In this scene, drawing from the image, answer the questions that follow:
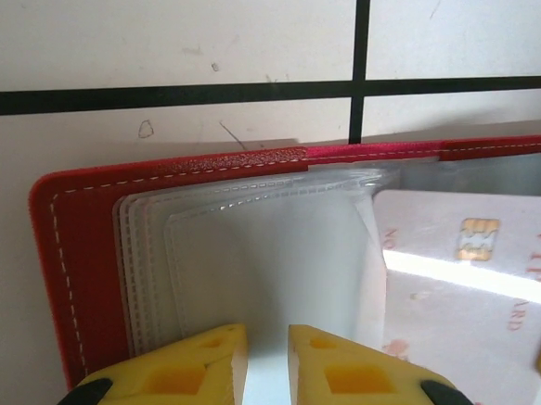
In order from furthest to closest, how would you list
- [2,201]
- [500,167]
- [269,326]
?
[500,167] > [269,326] > [2,201]

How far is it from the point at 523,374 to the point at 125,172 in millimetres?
121

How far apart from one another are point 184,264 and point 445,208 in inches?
2.61

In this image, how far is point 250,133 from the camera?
8.3cm

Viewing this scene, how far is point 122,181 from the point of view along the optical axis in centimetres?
7.3

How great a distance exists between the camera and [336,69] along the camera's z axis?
0.09m

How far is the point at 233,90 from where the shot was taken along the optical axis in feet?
0.26

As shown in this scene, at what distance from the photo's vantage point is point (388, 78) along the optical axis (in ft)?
0.31

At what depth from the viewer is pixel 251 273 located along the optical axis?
0.292 feet

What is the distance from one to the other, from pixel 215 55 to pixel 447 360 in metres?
0.10

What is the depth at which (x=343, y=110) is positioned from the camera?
0.09 metres

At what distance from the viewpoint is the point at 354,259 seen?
0.324 feet

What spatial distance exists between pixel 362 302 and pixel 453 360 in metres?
0.03

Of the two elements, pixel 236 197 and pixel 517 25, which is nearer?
pixel 236 197

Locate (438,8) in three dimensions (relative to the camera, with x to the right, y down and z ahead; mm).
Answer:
(43, -50, 95)

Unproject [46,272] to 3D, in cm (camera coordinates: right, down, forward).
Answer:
(-4.4, 1.4, 7.0)

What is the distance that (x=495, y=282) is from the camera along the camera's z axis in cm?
9.8

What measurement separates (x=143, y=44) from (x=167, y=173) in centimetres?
2.5

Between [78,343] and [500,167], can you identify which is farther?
[500,167]

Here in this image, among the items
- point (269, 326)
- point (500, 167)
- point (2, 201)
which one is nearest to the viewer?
point (2, 201)

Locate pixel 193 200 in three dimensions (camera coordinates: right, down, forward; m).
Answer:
(-0.017, 0.000, 0.079)

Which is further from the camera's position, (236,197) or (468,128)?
(468,128)

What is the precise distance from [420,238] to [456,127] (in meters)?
0.04
